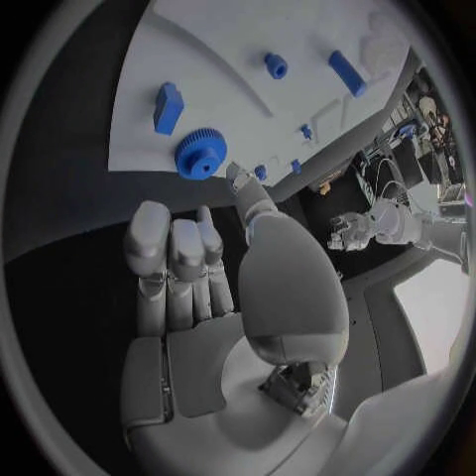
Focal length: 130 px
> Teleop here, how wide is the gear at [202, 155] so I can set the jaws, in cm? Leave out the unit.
5.7
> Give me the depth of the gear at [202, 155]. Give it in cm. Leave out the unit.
12.1
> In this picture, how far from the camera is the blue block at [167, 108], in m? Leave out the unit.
0.058
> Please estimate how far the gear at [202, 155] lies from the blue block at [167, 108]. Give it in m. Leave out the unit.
0.063
